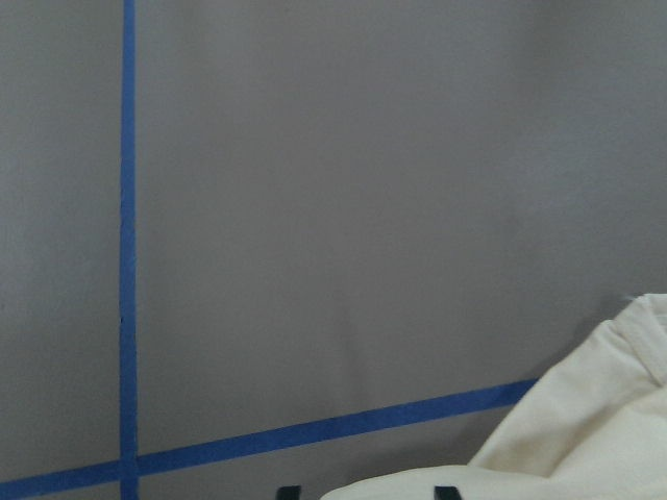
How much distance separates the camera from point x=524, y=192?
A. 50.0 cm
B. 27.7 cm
B.
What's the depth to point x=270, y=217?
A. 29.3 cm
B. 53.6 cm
A.
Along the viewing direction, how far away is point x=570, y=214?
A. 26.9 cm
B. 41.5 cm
A.
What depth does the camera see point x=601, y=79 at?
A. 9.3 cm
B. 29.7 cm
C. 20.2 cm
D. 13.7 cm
B.
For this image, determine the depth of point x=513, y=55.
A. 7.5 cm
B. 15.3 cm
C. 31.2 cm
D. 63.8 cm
C.
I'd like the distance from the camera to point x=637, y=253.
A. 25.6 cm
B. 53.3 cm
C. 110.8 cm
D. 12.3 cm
A.
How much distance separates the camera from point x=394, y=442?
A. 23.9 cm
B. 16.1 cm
A.
